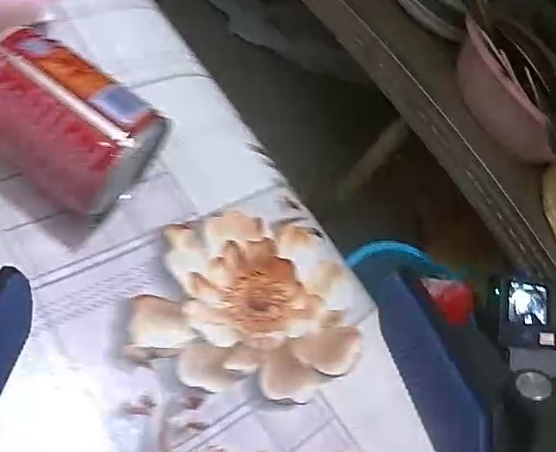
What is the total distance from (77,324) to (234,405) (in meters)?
0.08

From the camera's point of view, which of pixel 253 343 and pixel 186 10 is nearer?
pixel 253 343

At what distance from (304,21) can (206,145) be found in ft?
3.15

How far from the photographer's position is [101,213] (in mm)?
265

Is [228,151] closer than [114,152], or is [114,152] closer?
[114,152]

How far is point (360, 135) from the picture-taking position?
117.3cm

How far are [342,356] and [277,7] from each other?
1.08 meters

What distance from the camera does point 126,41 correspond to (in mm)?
338

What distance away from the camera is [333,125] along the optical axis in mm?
1152

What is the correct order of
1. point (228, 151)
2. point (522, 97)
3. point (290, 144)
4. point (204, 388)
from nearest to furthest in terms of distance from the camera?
point (204, 388)
point (228, 151)
point (522, 97)
point (290, 144)

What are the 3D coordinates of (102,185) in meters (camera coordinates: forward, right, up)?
(0.218, -0.075, 0.016)

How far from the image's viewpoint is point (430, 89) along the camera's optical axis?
2.338 feet

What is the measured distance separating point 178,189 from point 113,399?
0.412 feet

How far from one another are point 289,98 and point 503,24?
53.4 centimetres

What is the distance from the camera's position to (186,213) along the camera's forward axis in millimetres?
290

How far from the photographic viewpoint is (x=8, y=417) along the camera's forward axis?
19.5 centimetres

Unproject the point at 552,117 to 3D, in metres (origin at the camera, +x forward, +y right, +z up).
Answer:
(0.596, 0.350, 0.121)

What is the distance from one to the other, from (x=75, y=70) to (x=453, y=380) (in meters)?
0.21

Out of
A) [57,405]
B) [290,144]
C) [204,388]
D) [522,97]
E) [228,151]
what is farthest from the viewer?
[290,144]

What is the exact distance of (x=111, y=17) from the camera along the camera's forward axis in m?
0.34

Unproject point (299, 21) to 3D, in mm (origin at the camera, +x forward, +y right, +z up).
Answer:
(1178, 60, 473)

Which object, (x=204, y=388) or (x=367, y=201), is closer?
(x=204, y=388)

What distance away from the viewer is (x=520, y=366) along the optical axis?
1.533ft
